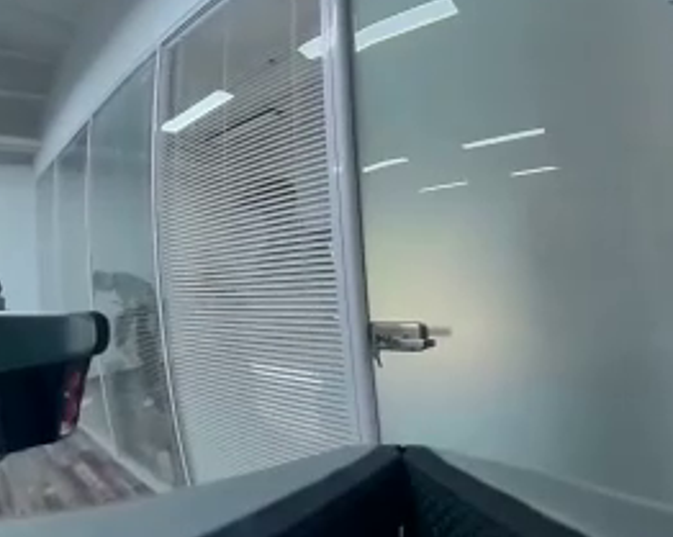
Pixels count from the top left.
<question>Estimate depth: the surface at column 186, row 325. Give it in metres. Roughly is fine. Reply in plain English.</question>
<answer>The surface at column 186, row 325 is at a depth of 1.6 m.</answer>
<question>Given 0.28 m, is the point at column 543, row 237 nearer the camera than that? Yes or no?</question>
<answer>no</answer>
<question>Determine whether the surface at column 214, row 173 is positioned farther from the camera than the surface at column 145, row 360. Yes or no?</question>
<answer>no</answer>
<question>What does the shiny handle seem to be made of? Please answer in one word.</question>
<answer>Metal</answer>
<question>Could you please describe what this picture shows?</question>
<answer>It shows an indoor space with glass partition walls, horizontal blinds behind one panel, a metal handle on a frosted-looking panel, and dark and grey equipment parts at the edges of the view.</answer>
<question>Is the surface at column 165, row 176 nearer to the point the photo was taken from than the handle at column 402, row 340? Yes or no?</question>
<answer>no</answer>
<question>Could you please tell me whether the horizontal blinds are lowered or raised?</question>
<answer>The blinds are lowered, covering most of their panel.</answer>
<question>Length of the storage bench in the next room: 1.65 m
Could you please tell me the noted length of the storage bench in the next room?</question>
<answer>The storage bench is noted as 1.65 m long.</answer>
